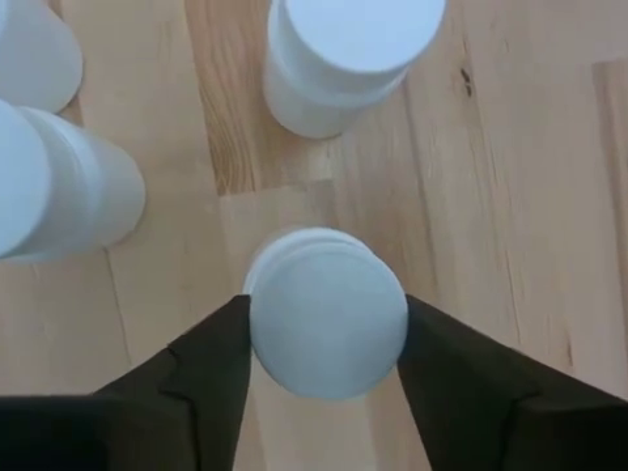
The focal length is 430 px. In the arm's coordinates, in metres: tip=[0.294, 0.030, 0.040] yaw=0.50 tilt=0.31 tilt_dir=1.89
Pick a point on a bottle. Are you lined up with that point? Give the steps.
Bottle: at (329, 312)
Going straight down, the gripper lands at: (322, 312)
Error right in the image: about 0.000 m
Error up in the image: about 0.002 m
Image right, in the arm's axes = (cos(yaw), sin(yaw)) = (cos(0.50), sin(0.50)) = (0.878, 0.479)
Image up, in the arm's axes = (-sin(yaw), cos(yaw)) = (-0.479, 0.878)
Move = error right * image right + error up * image up = 0.000 * (0.878, 0.479) + 0.002 * (-0.479, 0.878) = (-0.001, 0.002) m
Target = tip + move = (0.294, 0.030) + (-0.001, 0.002) = (0.293, 0.032) m
Distance to move = sqrt((-0.001)^2 + 0.002^2) = 0.002 m
Lined up (within 0.02 m)? 0.002 < 0.02, so yes
